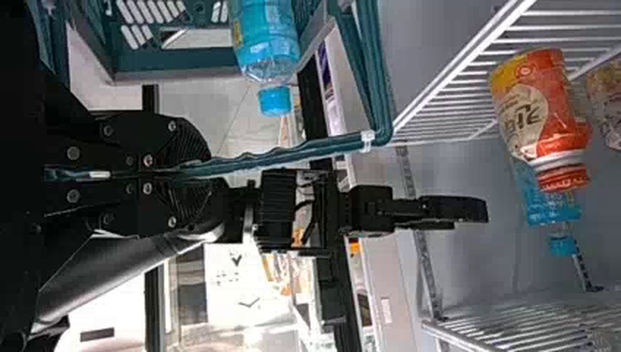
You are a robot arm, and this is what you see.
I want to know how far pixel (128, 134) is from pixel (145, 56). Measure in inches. approx 10.3 inches
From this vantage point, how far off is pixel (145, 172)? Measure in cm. Maybe 14.2 centimeters.
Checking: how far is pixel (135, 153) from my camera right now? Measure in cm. About 14.0 centimeters from the camera.
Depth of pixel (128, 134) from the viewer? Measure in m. Close to 0.140 meters.
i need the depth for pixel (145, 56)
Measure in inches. 13.8 inches or so.
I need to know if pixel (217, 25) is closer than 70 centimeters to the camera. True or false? True
